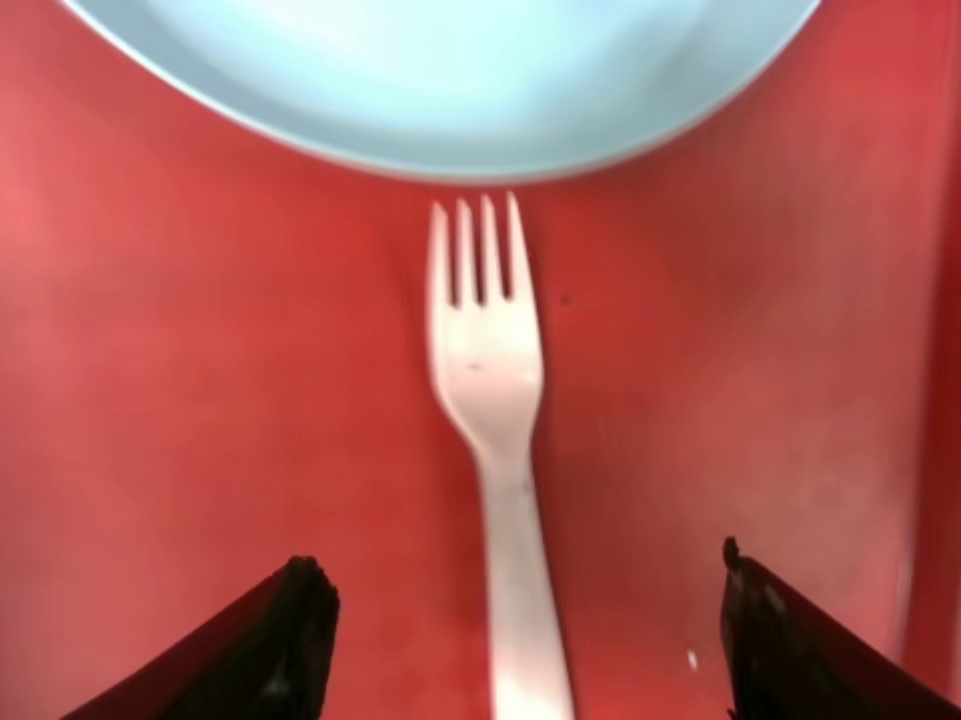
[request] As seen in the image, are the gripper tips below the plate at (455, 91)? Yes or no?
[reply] Yes.
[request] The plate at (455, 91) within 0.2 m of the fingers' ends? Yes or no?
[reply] Yes.
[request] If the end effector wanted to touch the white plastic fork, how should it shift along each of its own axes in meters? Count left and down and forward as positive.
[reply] (0.009, -0.009, 0.065)
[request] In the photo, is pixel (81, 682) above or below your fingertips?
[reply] Below.
